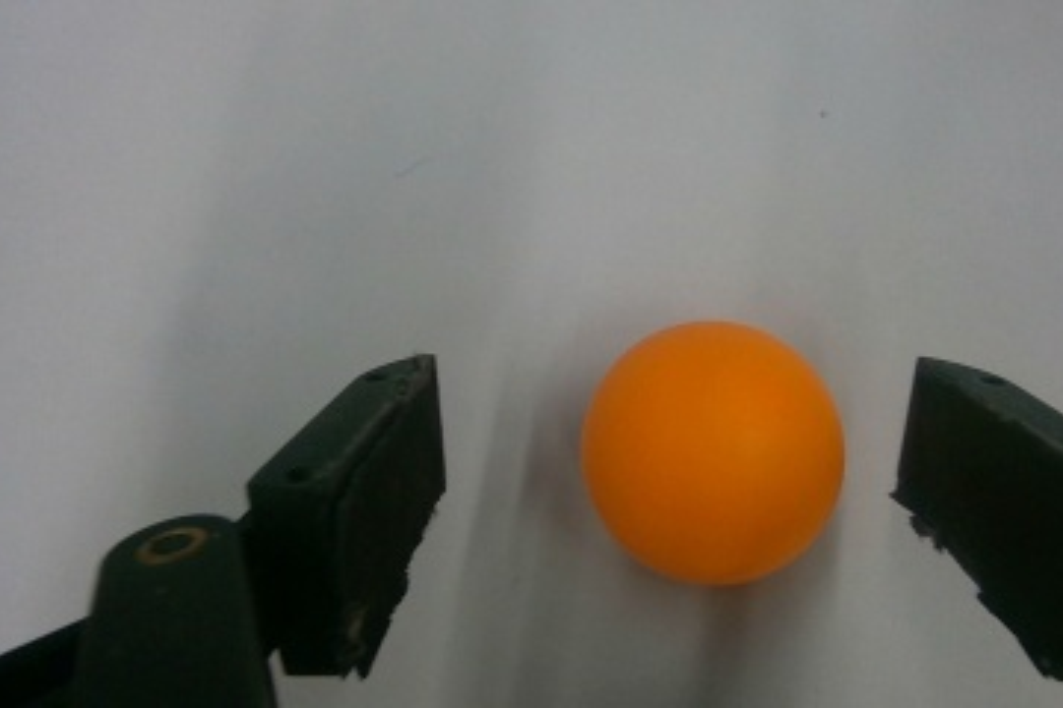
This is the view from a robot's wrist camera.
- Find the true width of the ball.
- 38 mm
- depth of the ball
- 85 mm
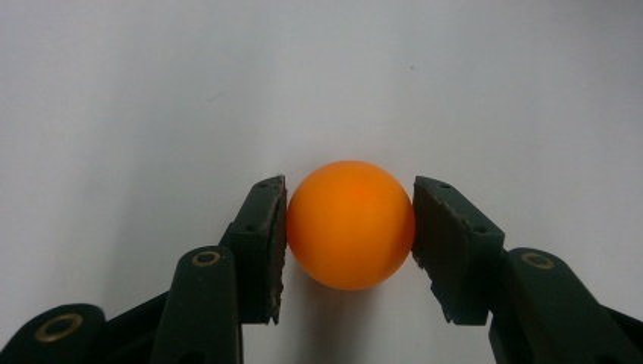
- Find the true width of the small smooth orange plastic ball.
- 34 mm
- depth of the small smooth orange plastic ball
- 76 mm
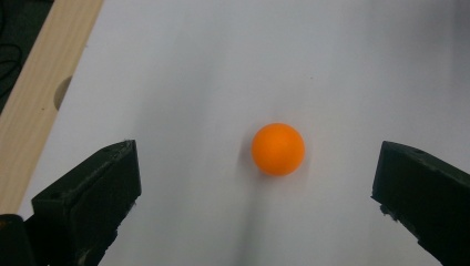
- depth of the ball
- 169 mm
